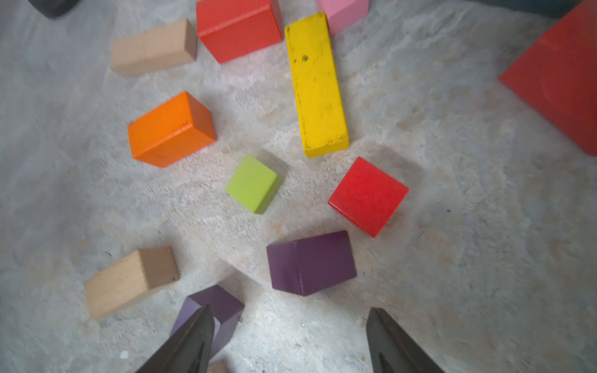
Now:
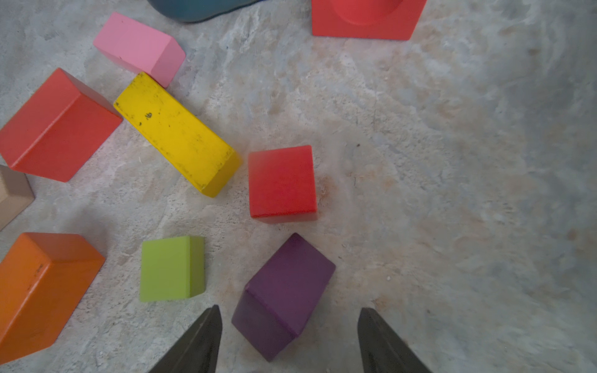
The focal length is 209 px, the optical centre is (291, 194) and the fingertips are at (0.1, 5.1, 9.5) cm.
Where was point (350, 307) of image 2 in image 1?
[345, 307]
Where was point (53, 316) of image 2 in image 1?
[173, 154]
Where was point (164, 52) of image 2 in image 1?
[354, 3]
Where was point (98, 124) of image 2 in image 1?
[264, 32]
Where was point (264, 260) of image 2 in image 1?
[312, 231]
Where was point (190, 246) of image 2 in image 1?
[274, 181]
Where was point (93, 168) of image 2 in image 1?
[241, 67]
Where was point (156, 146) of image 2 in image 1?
[295, 88]
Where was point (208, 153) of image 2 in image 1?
[328, 125]
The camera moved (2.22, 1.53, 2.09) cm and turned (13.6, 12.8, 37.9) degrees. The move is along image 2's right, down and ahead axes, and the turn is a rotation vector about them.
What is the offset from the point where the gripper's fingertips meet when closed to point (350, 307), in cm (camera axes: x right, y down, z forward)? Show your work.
Same point in image 1: (345, 307)
Lens distortion: small, but non-square pixels can throw off triangulation
Depth by eye ≈ 10.8 cm
Right of the camera ≈ 3.1 cm
Down from the camera ≈ 5.4 cm
Offset = (right, down, depth) - fingertips = (3.1, 5.4, 10.8) - (0.1, 5.1, 9.5) = (3.0, 0.3, 1.3) cm
If I closed now, would that point be between the fingertips? maybe
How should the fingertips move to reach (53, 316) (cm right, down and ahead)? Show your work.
Same point in image 1: (173, 154)
Lens distortion: small
Without the rotation = (173, 154) rotated by (-13.6, -12.8, -37.9) degrees = (117, 313)
Disparity in x = 117 - 53 = 64 px
Pixels from centre = 117 - 291 = -174 px
Depth = (focal length · move right - pixels from centre · move ahead) / disparity = (209 · 2.22 - (-174) · 2.09) / 64 = (463.98 - (-363.66)) / 64 = 827.64 / 64 = 12.9 cm
Right of the camera ≈ -14.8 cm
Down from the camera ≈ 7.0 cm
Offset = (right, down, depth) - fingertips = (-14.8, 7.0, 12.9) - (0.1, 5.1, 9.5) = (-14.9, 1.9, 3.4) cm
If I closed now, would that point be between the fingertips? no
